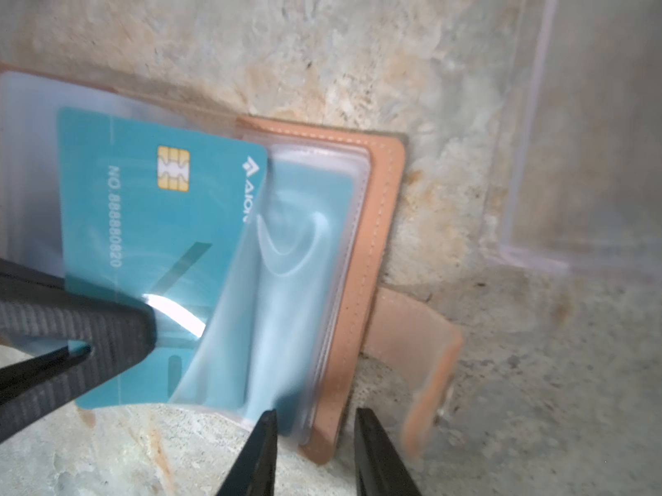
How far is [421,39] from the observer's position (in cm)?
8.8

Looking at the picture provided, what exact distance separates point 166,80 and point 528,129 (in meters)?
0.12

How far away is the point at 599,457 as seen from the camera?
8.4 cm

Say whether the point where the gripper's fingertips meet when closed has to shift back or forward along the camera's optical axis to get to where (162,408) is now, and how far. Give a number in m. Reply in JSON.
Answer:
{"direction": "forward", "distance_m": 0.024}

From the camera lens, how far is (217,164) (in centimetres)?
8.5

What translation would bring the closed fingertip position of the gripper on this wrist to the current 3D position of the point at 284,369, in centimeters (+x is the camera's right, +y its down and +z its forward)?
(-1.4, -1.3, 0.9)

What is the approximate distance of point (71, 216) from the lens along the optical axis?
0.256ft

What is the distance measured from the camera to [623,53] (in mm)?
78

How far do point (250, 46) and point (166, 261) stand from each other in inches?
2.96

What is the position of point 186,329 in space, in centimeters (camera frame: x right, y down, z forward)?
(-5.2, 2.7, 9.6)

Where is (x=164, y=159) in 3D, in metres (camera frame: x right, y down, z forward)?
(-0.049, -0.024, 0.081)

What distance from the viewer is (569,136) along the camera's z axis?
81 millimetres

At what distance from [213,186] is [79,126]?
0.119ft

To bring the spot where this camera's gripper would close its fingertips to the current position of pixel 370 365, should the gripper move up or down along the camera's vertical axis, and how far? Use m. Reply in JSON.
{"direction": "up", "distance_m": 0.017}

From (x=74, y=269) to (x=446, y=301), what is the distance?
0.12m

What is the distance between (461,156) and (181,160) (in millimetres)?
83

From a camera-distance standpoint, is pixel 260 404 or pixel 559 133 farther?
pixel 260 404

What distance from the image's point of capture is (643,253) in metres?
0.08

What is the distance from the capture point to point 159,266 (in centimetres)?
8.8

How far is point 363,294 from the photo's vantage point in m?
0.09

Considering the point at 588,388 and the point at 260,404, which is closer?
the point at 588,388

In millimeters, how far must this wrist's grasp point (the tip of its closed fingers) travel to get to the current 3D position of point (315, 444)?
16

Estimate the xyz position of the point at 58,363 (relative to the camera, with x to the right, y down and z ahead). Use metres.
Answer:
(-0.090, 0.036, 0.086)

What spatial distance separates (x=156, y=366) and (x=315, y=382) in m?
0.06
